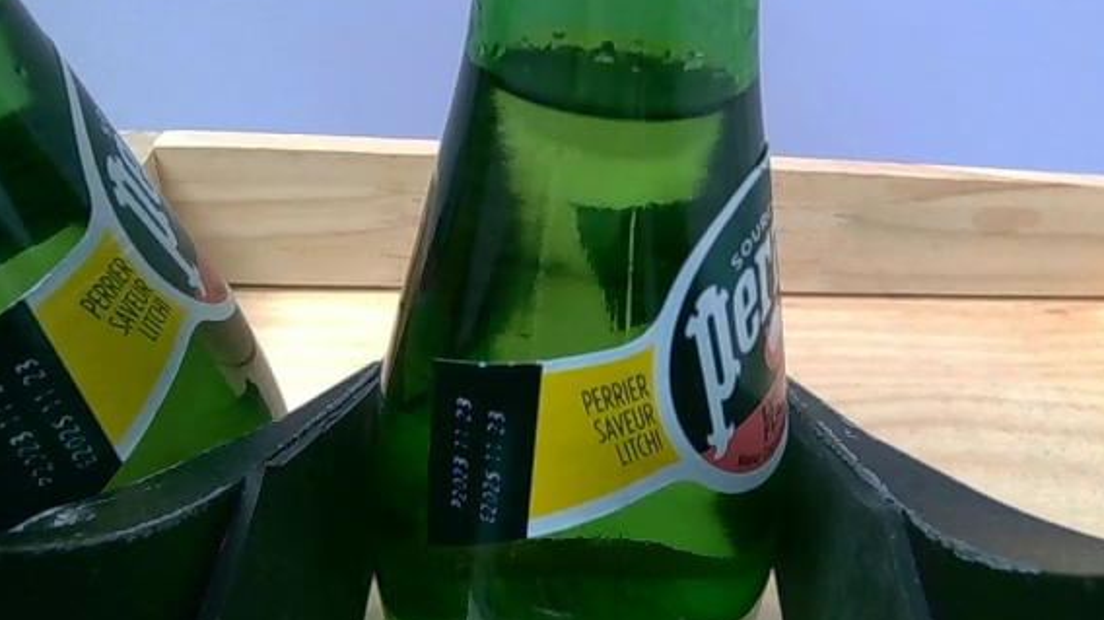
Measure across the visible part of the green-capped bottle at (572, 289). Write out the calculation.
True size ≈ 4.9 cm
Opposite edges: (405, 289), (778, 289)
Size in pixels = 778 − 405 = 373 px
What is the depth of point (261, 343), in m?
0.255
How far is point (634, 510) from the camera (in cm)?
9.0
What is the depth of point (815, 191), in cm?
28.5
